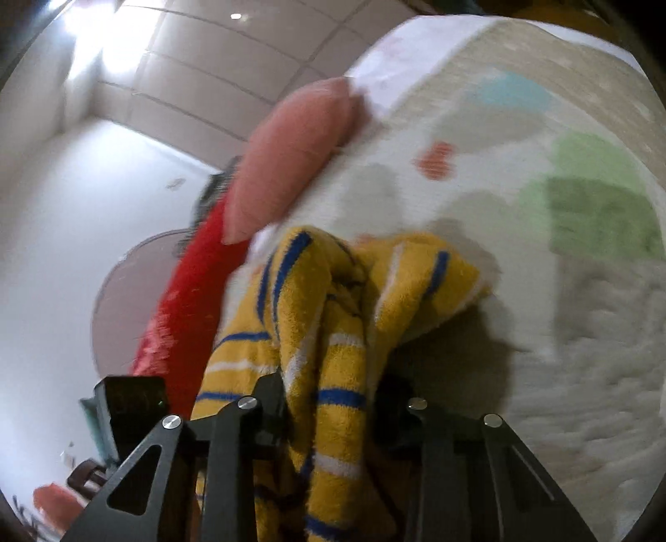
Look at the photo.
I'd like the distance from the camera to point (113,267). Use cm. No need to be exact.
about 118 centimetres
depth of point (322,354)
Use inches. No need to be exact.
about 3 inches
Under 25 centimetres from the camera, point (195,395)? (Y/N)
N
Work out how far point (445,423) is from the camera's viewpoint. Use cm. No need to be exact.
about 6 centimetres
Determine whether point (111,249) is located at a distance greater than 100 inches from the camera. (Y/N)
N
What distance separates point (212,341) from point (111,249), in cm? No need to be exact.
about 133 centimetres
